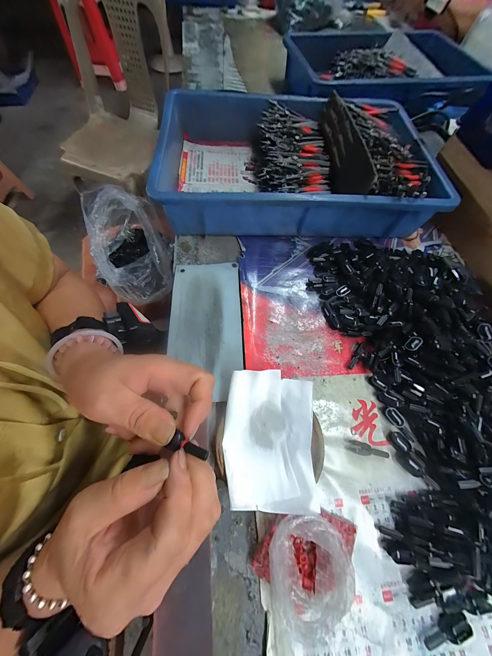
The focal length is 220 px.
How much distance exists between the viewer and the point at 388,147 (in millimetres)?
330

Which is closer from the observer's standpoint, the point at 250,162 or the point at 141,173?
the point at 250,162

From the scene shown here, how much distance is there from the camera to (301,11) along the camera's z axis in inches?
31.27

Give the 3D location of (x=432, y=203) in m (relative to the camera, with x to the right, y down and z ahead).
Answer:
(0.259, -0.173, 0.310)

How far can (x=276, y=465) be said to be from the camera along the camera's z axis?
23.0 centimetres

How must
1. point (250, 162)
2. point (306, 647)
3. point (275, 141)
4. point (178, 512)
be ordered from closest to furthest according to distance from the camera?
1. point (178, 512)
2. point (306, 647)
3. point (275, 141)
4. point (250, 162)

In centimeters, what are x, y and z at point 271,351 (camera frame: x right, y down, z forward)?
(3.3, 3.1, 29.1)

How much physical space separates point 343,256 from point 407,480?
0.973ft

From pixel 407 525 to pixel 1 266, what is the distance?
452mm

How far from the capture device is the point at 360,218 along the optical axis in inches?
13.10

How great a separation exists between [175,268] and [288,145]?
278mm

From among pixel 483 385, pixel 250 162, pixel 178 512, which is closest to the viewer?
pixel 178 512

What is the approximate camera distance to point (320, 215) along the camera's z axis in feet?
1.07

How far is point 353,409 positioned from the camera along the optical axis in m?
0.27

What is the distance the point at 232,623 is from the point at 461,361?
1.113 ft

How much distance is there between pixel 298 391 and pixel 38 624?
0.27 m

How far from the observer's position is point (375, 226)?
0.35m

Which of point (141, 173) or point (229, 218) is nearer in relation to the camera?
point (229, 218)

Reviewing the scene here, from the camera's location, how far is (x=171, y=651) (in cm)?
18.1

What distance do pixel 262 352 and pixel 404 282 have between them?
0.21 m

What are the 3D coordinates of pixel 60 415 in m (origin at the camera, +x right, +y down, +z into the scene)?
(-0.193, 0.091, 0.232)

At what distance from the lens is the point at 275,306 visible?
0.32 m

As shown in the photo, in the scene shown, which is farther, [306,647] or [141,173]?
[141,173]
